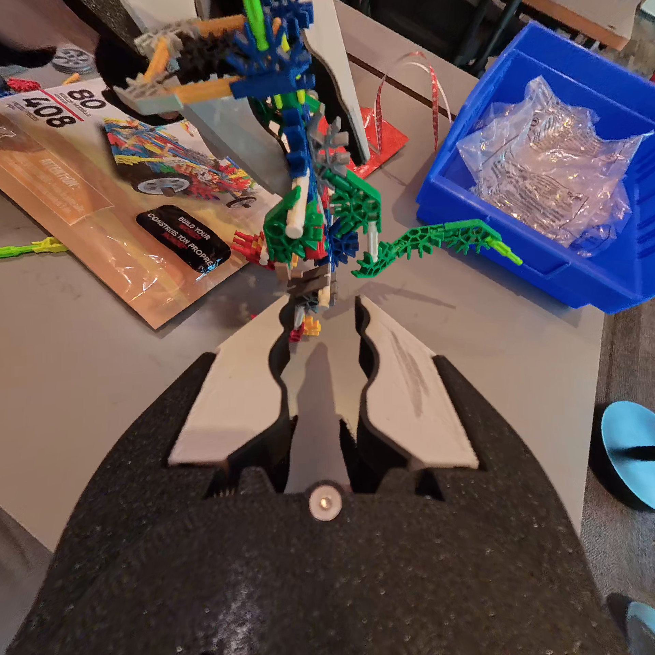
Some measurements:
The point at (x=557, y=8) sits 1022mm from the camera.
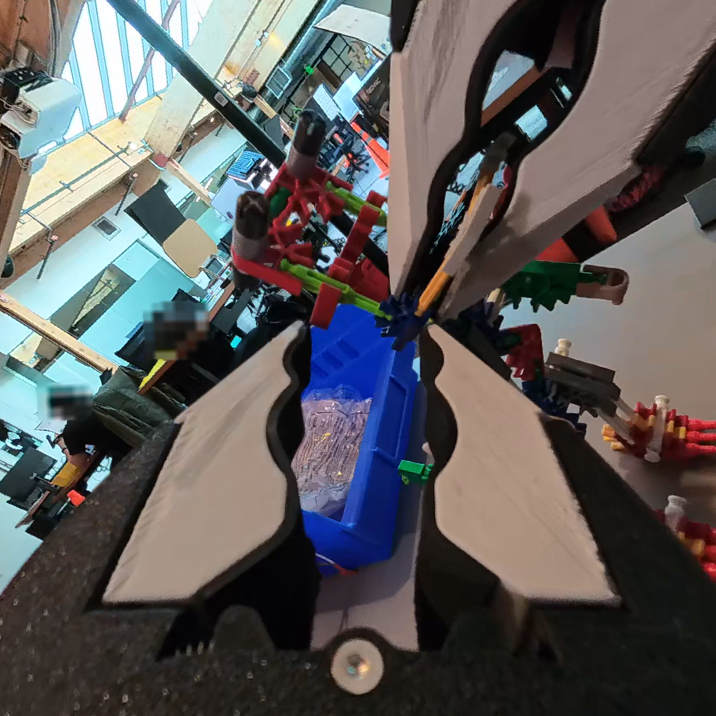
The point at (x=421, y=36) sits 111mm from the camera.
